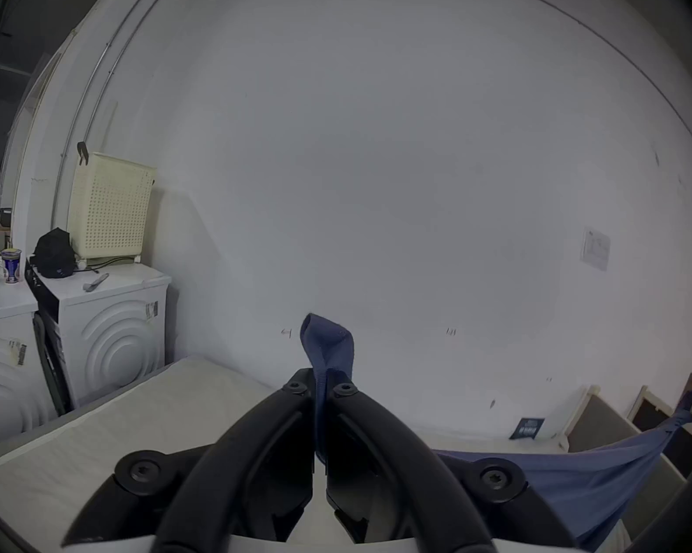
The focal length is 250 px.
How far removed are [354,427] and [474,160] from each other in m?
1.036

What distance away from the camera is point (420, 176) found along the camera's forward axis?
0.869 metres

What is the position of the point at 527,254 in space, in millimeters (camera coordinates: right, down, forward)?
(732, -77, 839)

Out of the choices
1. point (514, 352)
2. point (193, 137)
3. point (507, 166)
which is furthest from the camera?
point (193, 137)

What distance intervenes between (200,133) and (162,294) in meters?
0.822

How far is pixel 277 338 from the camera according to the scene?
1021 mm

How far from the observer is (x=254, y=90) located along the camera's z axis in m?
0.910

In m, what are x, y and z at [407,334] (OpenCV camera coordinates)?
(0.240, 0.224, 0.940)

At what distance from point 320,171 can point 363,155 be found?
0.179 metres

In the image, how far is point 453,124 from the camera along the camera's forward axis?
0.820 meters

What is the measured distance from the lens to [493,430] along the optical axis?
92.2cm

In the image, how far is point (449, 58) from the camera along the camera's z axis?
769mm

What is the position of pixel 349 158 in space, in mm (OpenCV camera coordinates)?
(20, -457, 897)

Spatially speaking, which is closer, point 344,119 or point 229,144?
point 344,119

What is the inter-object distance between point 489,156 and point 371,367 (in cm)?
97.1

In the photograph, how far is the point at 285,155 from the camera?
0.931m

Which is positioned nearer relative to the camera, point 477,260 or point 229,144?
point 477,260

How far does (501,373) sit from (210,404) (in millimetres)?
1159

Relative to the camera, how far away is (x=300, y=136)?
912 millimetres

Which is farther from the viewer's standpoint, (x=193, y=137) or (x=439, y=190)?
(x=193, y=137)

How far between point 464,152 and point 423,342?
2.488 ft

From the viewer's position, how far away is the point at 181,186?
1026 millimetres

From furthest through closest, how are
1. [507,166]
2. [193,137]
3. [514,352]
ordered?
[193,137], [514,352], [507,166]
